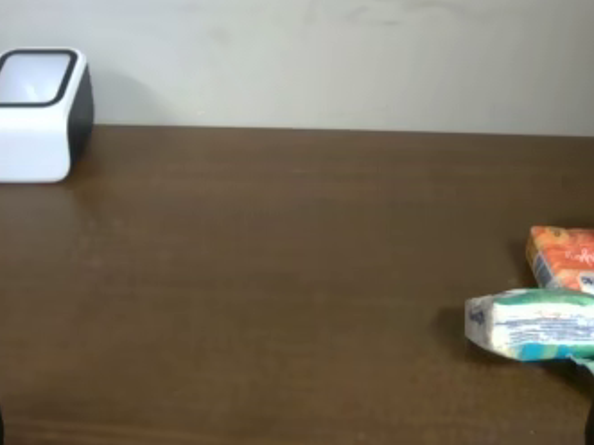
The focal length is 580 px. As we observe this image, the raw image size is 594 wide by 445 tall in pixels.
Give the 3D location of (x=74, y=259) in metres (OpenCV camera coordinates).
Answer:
(-0.161, 0.026, 0.419)

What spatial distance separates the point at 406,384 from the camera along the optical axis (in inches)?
12.77

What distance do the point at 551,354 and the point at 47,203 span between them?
15.46 inches

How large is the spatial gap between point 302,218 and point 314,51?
0.202m

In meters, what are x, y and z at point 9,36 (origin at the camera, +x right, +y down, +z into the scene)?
(-0.295, -0.191, 0.582)

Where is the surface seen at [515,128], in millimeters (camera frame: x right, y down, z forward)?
(233, -101, 618)

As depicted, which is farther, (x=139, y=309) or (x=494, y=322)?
(x=139, y=309)

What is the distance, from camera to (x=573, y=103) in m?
0.601

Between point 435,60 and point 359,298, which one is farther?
point 435,60

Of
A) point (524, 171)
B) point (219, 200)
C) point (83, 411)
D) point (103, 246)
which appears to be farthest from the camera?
point (524, 171)

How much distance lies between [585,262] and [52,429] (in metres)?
0.330

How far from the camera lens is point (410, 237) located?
449 millimetres

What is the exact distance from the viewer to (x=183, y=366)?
333mm

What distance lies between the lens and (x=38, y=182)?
0.511 meters

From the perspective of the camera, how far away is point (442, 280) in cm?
40.3

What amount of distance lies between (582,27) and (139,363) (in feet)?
1.672

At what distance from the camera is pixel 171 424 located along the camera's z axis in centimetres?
29.9

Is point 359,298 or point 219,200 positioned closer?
point 359,298

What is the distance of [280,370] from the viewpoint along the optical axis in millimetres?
331

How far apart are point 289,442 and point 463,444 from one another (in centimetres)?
8.6

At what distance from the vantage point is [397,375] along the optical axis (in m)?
0.331

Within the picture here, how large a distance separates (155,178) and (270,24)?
7.54 inches

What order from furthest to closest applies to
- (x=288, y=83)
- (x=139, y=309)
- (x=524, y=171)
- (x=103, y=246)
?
(x=288, y=83)
(x=524, y=171)
(x=103, y=246)
(x=139, y=309)
